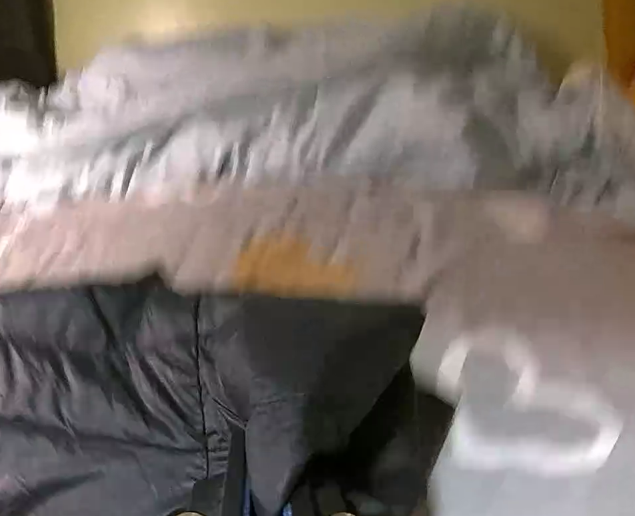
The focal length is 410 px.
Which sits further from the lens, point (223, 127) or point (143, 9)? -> point (143, 9)
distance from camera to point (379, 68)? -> 62.3 cm
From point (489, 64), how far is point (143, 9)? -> 81.4 cm
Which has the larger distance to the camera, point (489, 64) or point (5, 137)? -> point (489, 64)
